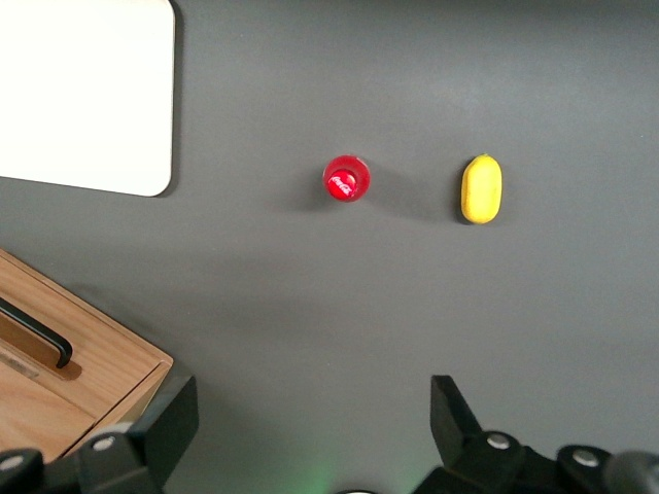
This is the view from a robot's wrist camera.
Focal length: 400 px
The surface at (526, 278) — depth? About 55.1 cm
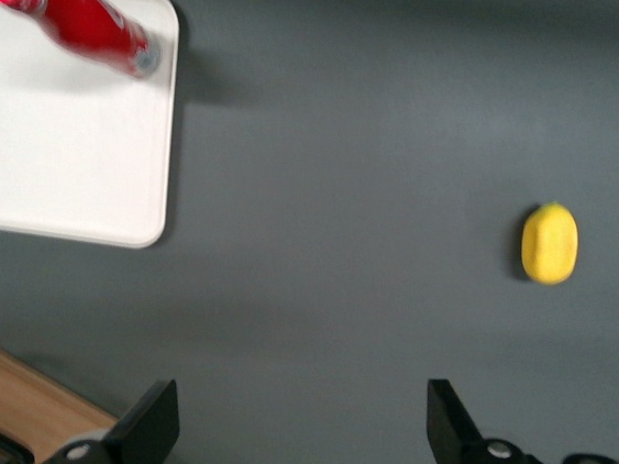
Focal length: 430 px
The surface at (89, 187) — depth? About 47.1 cm
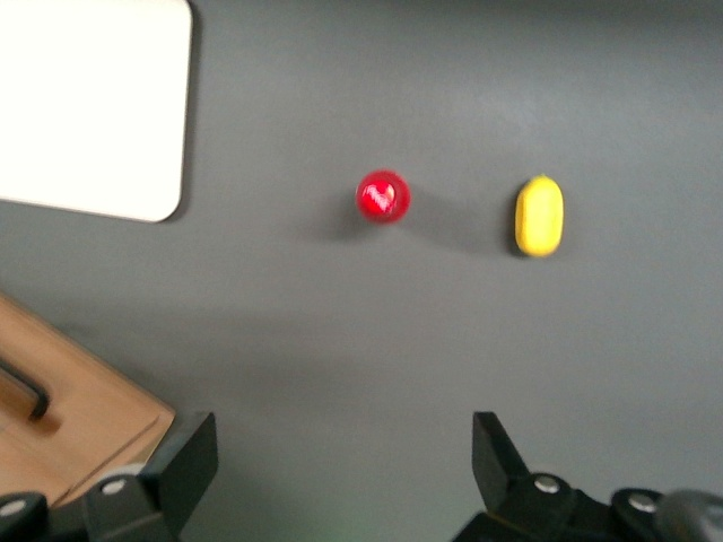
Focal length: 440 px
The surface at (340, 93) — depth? About 49.5 cm
